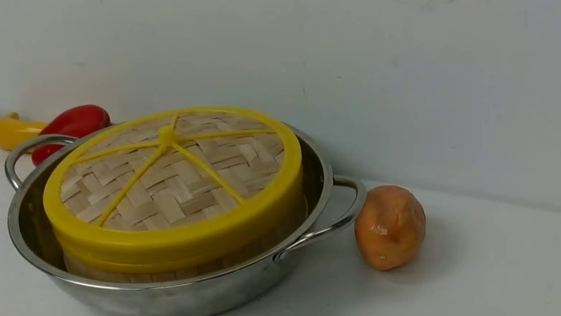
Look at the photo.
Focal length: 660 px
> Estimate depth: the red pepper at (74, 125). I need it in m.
0.699 meters
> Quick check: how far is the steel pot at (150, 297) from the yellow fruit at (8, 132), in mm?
391 millimeters
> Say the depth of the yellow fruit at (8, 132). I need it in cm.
77.8 centimeters
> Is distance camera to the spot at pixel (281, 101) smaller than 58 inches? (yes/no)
Yes
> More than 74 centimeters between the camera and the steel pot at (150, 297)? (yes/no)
No
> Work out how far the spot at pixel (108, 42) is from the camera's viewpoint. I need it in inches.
29.9 inches
